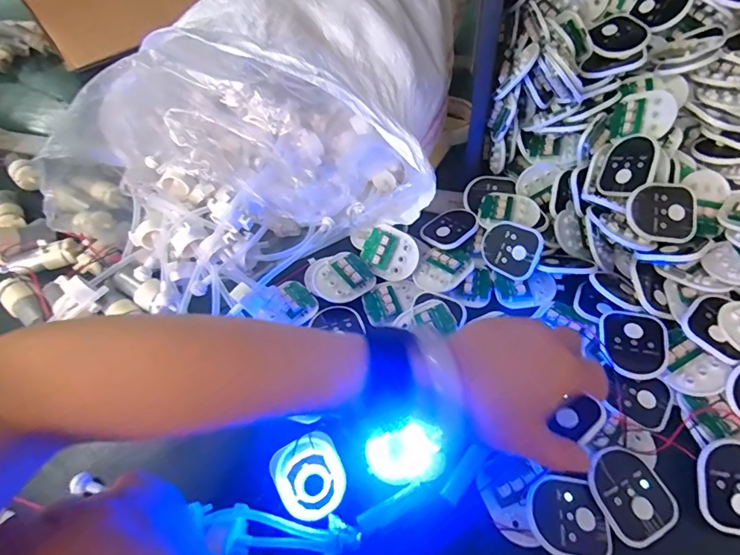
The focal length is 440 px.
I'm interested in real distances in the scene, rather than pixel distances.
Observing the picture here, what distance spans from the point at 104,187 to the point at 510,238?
0.442 metres

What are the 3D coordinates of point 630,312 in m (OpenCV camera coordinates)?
(0.220, 0.029, 0.368)

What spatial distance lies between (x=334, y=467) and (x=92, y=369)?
18.4cm

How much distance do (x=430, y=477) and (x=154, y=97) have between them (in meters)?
0.441

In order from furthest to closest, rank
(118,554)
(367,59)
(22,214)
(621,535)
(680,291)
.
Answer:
(22,214)
(367,59)
(680,291)
(621,535)
(118,554)

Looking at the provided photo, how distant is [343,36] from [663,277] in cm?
37.4

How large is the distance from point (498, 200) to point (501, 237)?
0.042 m

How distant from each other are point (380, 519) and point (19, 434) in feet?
0.723

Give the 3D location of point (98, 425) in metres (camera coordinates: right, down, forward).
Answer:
(-0.134, 0.073, 0.226)

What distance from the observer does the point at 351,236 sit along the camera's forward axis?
452 mm

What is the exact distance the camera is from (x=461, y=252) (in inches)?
16.97

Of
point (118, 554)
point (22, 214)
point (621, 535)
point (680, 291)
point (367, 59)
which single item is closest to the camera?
point (118, 554)

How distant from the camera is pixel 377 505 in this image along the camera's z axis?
31.7cm

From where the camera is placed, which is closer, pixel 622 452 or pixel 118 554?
pixel 118 554

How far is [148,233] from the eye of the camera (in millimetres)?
415

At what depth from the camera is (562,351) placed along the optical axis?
0.263m

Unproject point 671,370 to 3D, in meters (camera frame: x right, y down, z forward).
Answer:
(0.238, 0.073, 0.345)

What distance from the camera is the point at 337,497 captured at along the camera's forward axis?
12.76 inches

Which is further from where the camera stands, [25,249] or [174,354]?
[25,249]

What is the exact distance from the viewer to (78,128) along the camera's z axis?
36.7cm

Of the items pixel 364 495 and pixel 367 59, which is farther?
pixel 367 59

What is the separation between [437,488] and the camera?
32.0 centimetres

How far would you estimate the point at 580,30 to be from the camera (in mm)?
406
